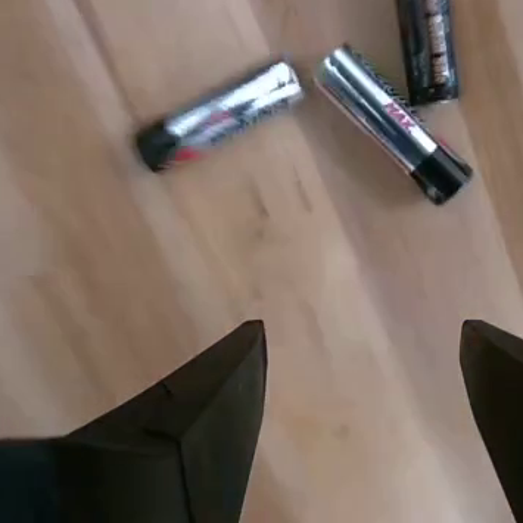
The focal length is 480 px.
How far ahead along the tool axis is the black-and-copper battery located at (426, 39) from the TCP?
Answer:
1.4 inches
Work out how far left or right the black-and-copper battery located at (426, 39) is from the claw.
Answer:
Right by 0.6 inches
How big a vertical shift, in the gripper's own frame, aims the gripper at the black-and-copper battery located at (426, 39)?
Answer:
Up by 2.6 inches
